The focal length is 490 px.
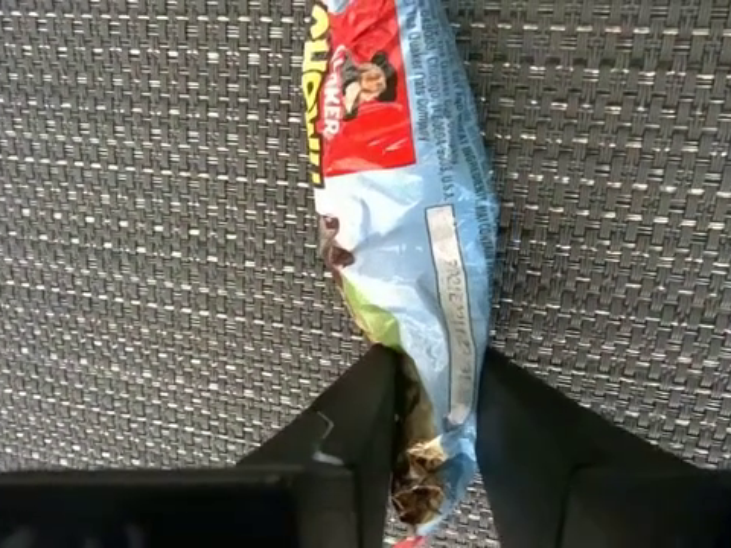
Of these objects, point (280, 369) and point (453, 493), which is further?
point (280, 369)

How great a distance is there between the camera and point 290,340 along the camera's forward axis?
12.8 centimetres

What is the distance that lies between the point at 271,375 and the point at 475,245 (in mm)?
69

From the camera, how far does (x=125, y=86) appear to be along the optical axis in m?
0.125

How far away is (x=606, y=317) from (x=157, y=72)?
0.396 ft

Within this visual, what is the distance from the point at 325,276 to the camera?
0.122 metres

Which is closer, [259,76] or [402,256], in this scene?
[402,256]

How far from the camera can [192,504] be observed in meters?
0.036

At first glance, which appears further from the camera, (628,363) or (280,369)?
(280,369)

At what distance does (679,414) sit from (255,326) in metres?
0.103

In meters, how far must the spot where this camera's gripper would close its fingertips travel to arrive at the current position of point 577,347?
0.034

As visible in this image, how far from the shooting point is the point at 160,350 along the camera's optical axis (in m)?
0.139

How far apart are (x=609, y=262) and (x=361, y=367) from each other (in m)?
0.059

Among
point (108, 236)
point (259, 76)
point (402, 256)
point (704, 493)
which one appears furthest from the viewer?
point (108, 236)

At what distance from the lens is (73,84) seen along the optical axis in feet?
0.424

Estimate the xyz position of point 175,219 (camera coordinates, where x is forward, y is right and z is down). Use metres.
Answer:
(0.129, -0.049, -0.014)

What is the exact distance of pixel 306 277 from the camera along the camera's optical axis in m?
0.123

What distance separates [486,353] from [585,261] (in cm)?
3.1

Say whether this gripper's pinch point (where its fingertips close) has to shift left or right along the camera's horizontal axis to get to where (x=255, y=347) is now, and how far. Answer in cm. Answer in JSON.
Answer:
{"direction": "left", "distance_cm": 4.4}

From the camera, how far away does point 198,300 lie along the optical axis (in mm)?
133

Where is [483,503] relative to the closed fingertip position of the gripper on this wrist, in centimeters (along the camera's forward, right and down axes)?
(1.5, 1.5, 3.9)

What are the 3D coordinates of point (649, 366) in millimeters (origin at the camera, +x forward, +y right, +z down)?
(106, 63, 20)

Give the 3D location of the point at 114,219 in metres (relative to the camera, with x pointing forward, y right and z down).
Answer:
(0.134, -0.067, -0.014)

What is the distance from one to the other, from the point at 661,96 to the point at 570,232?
3.2cm

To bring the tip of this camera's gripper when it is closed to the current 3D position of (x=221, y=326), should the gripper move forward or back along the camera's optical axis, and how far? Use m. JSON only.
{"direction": "forward", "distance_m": 0.024}

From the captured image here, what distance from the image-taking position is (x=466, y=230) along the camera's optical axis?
3.49 inches

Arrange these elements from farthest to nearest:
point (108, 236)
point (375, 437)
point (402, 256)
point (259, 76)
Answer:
point (108, 236) → point (259, 76) → point (402, 256) → point (375, 437)
